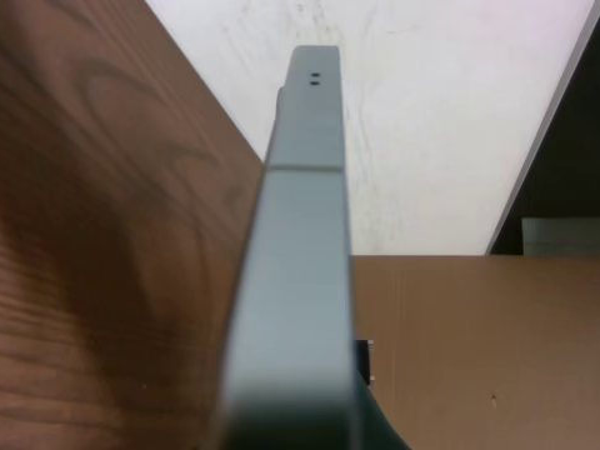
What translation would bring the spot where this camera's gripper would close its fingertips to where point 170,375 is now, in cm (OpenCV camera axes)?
(-12.2, 11.0, 29.0)

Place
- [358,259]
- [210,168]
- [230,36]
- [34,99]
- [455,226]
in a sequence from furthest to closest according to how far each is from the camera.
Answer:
1. [358,259]
2. [455,226]
3. [210,168]
4. [230,36]
5. [34,99]

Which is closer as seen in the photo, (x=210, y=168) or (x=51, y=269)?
(x=51, y=269)

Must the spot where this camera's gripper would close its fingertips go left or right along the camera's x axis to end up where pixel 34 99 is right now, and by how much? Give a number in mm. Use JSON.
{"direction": "left", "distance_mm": 163}

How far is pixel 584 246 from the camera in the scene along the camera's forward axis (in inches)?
34.05

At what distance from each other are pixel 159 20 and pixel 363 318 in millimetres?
760

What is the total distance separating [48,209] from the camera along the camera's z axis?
0.258m

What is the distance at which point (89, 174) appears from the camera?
0.290m

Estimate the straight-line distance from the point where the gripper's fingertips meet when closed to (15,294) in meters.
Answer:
0.219

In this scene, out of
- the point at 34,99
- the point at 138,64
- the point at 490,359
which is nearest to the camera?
the point at 34,99

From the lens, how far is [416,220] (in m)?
0.771

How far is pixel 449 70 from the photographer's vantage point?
0.397 m

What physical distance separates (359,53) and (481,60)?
11.5 centimetres

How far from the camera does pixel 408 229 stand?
2.685 ft

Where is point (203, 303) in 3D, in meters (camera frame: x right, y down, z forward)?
(-0.106, 0.085, 0.444)

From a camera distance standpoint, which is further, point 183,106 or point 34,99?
point 183,106

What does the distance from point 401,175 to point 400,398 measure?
0.514m

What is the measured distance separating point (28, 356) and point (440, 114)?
1.452 feet

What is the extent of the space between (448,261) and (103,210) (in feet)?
2.623

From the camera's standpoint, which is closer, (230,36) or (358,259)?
(230,36)

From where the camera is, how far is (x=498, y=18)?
33.5cm

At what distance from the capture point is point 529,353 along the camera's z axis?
80.9 centimetres

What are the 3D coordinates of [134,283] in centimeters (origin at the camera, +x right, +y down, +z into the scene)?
(-13.8, 4.8, 33.6)

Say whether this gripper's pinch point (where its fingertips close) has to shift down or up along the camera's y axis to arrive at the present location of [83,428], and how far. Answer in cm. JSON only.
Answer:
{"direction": "down", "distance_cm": 11.0}

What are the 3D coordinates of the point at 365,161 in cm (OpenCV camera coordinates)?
(9.3, -9.0, 58.0)

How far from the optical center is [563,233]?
0.886 meters

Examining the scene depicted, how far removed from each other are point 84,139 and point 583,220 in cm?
98.0
